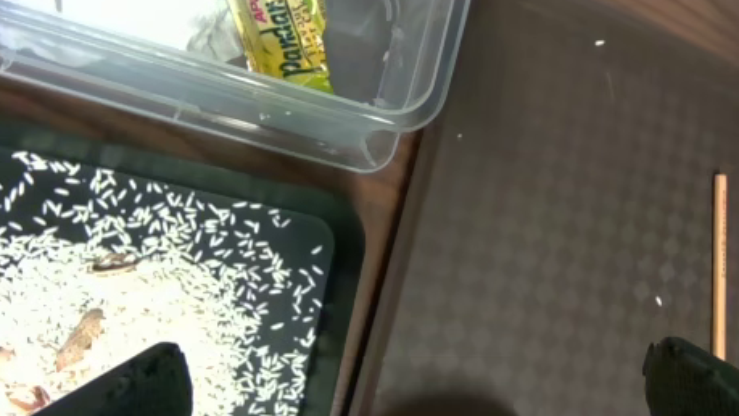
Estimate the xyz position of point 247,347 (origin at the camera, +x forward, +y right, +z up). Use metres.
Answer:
(0.287, -0.064, -0.074)

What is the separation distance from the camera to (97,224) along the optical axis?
0.913 feet

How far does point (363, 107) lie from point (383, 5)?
141mm

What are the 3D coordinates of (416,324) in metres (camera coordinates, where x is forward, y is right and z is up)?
(0.307, 0.028, -0.068)

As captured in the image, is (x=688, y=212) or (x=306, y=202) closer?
(x=306, y=202)

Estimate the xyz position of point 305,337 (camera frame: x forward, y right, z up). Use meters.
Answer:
(0.294, -0.034, -0.071)

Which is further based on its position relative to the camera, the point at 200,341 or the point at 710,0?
the point at 710,0

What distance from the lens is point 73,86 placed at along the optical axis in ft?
0.916

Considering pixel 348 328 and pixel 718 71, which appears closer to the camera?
pixel 348 328

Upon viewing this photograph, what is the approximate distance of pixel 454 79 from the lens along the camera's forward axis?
32.5 cm

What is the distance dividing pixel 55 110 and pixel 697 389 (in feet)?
0.995

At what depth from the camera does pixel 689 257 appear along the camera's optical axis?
348mm

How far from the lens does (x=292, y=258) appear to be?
0.296 metres

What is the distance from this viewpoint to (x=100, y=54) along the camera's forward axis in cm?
24.2

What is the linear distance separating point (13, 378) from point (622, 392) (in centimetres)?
34.0

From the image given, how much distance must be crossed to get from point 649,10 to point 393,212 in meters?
0.248

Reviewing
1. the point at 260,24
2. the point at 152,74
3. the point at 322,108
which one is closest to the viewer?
the point at 322,108

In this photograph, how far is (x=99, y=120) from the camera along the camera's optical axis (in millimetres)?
284

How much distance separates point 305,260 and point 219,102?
0.096 m

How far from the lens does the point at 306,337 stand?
29.4cm

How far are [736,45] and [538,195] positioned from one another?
217 mm

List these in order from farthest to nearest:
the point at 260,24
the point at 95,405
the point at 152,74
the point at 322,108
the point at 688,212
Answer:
the point at 688,212 → the point at 260,24 → the point at 152,74 → the point at 322,108 → the point at 95,405

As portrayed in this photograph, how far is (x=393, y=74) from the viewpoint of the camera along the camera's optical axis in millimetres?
312
